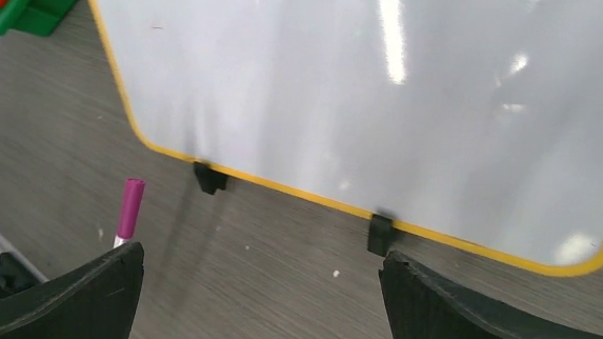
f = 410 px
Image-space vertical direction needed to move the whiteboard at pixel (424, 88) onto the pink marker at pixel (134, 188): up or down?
down

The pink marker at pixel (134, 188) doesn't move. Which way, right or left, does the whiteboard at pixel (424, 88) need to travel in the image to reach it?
left

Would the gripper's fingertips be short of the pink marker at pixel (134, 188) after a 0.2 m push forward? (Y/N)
N

